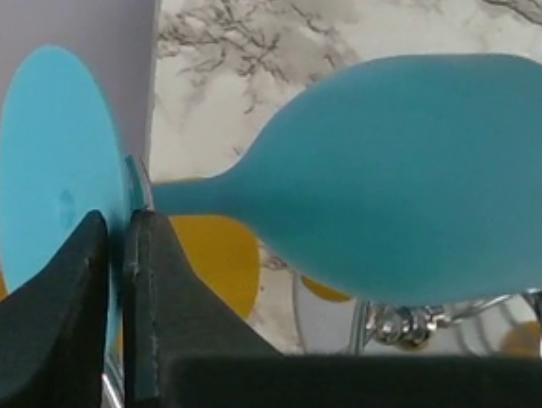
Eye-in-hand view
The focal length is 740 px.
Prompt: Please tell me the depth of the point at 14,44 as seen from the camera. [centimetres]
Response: In camera coordinates, the point at 14,44 has a depth of 46.3 centimeters.

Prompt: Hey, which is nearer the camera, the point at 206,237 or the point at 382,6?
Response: Comparing the point at 206,237 and the point at 382,6, the smaller distance from the camera belongs to the point at 206,237.

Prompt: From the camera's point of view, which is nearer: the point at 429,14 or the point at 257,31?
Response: From the camera's viewpoint, the closer of the point at 429,14 and the point at 257,31 is the point at 429,14.

